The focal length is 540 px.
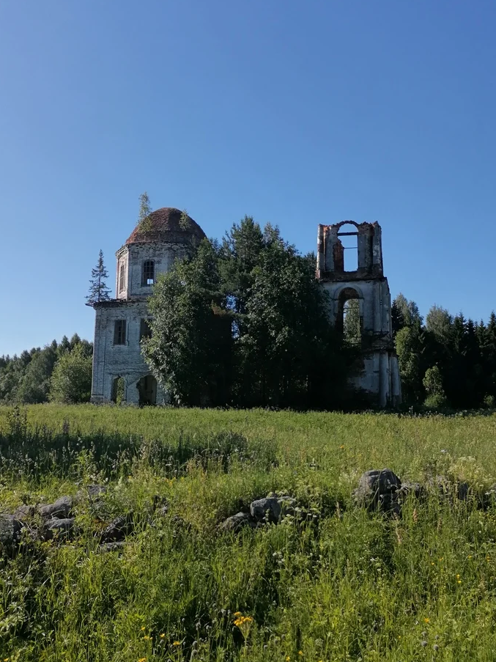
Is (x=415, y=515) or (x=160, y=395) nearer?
(x=415, y=515)

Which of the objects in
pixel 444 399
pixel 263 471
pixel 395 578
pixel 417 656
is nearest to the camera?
pixel 417 656

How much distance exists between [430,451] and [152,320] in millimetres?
26124

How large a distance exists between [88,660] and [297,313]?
2318cm

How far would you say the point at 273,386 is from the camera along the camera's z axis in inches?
1094

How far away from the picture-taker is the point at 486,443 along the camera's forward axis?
1073cm

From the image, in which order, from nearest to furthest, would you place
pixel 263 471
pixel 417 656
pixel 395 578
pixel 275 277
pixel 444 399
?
pixel 417 656
pixel 395 578
pixel 263 471
pixel 275 277
pixel 444 399

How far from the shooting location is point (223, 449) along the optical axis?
9.74 metres

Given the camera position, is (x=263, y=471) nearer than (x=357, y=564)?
No

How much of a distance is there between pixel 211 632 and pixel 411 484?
126 inches

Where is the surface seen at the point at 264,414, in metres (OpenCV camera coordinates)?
(0.64, 3.18, 20.54)

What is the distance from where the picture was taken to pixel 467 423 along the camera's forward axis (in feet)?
54.9

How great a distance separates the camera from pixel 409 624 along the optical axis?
4422 mm

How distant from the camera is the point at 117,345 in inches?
1327

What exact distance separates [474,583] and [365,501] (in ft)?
4.73

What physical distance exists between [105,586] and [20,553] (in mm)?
1000

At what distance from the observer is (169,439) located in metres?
11.0

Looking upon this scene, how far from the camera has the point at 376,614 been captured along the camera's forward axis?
4.54 m

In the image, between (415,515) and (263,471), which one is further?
(263,471)

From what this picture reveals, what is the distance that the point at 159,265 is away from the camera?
34.2 m

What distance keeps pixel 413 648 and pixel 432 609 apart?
70 centimetres

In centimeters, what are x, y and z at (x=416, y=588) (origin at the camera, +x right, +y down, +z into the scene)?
(153, 234, 492)

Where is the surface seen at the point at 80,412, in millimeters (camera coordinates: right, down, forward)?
(-6993, 3385, 22486)
